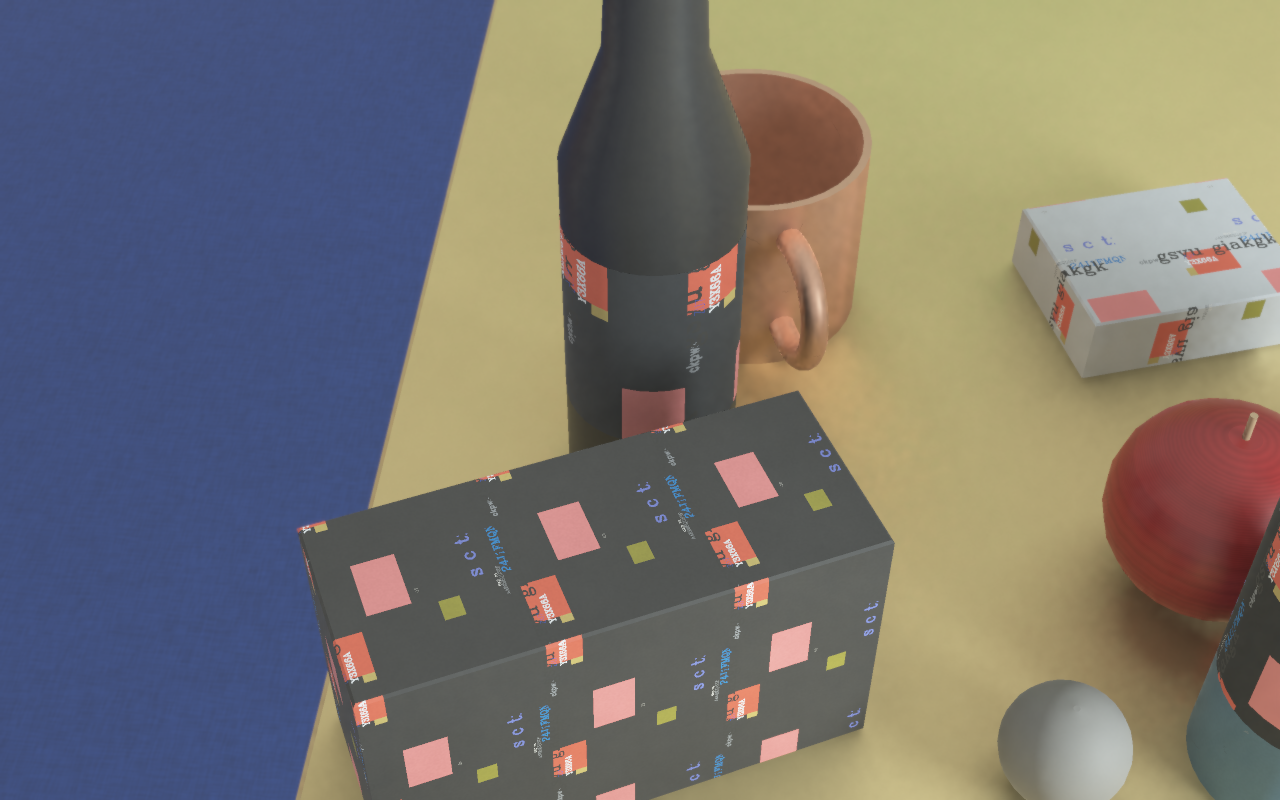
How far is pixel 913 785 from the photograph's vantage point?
0.525m

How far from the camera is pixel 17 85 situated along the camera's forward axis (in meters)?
1.849

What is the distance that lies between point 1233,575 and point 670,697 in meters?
0.184

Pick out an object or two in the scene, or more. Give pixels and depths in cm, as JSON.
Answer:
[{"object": "box", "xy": [1152, 276], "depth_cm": 65.0}]

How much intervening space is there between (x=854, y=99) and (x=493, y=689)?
1.369ft

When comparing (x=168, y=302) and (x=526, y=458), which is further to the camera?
(x=168, y=302)

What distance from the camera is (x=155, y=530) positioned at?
1403 millimetres

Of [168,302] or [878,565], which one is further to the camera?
[168,302]

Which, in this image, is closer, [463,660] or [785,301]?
[463,660]

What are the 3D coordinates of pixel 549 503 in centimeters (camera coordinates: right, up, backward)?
(-2.6, -3.0, -48.3)

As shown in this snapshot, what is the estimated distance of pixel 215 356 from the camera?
1.550m

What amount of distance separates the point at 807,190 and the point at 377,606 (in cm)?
30.8

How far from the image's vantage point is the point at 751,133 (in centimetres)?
68.3

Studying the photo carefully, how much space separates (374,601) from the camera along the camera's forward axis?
1.502 feet

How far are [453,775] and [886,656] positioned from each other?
6.34 inches

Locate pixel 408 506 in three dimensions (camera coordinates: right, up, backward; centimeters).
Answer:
(-6.6, -3.0, -48.2)

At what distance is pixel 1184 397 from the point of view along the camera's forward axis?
645 mm

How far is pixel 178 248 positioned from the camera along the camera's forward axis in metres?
1.657
